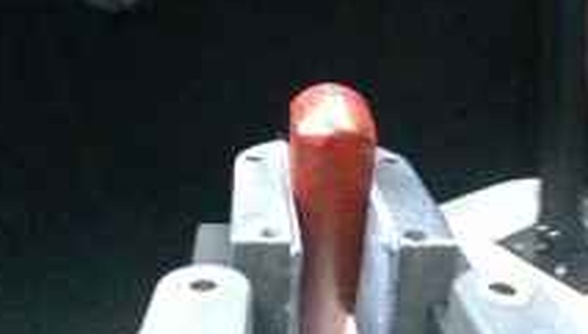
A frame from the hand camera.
Question: Between the surface at (x=578, y=26) and the surface at (x=147, y=153), what's closest to the camera?
Answer: surface at (x=147, y=153)

Question: How far is it from the surface at (x=147, y=153) over to the surface at (x=390, y=70) in cm? Roughly is fine. Number only.
Answer: 54

Question: By how much does the camera's distance to the surface at (x=520, y=180) exceed its distance to the surface at (x=84, y=56) in cm? Roughly is fine. Number only.
Answer: 64

Question: How far is the surface at (x=84, y=56) away from the surface at (x=6, y=122) in cm? Roughly is fine. Number only.
Answer: 17

Question: please estimate depth for the surface at (x=6, y=122)
Answer in cm. Roughly is fine. Number only.
Answer: 96

Question: Of the two, the surface at (x=183, y=100) and the surface at (x=390, y=70), which one is farther back?
Answer: surface at (x=390, y=70)

Question: Estimate the real-world distance between the surface at (x=578, y=26) and the surface at (x=183, y=100). Answer in cm. Roughly is fine. Number only.
Answer: 91

